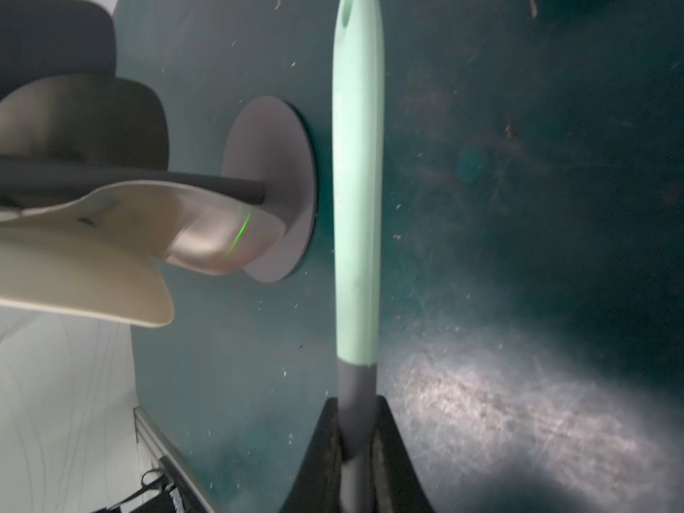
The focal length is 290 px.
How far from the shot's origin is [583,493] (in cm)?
10.7

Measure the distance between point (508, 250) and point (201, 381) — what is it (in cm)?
39.0

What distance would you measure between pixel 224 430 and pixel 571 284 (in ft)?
1.197

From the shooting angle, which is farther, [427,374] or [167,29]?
[167,29]

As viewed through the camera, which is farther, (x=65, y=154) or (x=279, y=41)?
(x=279, y=41)

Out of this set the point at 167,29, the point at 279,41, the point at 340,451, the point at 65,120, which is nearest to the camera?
the point at 340,451

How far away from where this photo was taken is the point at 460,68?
12.6 centimetres

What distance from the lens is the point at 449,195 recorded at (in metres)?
0.135

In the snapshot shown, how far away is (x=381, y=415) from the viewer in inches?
3.27

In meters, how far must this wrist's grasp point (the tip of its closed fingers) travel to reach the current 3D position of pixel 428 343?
0.067

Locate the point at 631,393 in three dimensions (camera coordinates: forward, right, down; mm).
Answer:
(96, 99, 44)

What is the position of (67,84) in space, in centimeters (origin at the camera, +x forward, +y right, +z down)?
(16.8, -15.6, -9.1)

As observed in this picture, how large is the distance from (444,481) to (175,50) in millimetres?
485

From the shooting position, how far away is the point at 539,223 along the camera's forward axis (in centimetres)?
11.0

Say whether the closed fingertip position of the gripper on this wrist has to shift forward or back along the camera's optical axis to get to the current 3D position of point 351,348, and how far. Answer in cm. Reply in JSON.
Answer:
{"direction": "back", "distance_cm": 2.1}

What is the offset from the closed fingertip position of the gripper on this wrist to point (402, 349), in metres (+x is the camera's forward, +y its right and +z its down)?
(0.064, 0.030, 0.000)

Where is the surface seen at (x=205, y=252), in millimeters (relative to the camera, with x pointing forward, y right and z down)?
(187, -87, -3)

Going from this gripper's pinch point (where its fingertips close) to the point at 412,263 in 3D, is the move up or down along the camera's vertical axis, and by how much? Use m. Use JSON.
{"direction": "up", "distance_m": 0.045}

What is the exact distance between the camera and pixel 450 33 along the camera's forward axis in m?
0.129

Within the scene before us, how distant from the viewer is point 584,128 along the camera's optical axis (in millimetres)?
99

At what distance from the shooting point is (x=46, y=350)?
0.580 m

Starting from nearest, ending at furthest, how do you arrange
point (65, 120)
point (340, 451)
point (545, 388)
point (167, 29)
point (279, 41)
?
1. point (340, 451)
2. point (545, 388)
3. point (65, 120)
4. point (279, 41)
5. point (167, 29)

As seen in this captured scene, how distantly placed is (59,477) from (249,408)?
23.90 inches

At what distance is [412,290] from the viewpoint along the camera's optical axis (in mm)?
152

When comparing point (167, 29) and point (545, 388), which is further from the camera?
point (167, 29)

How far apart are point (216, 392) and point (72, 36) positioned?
1.045ft

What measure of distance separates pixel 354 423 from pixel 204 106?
34.1 cm
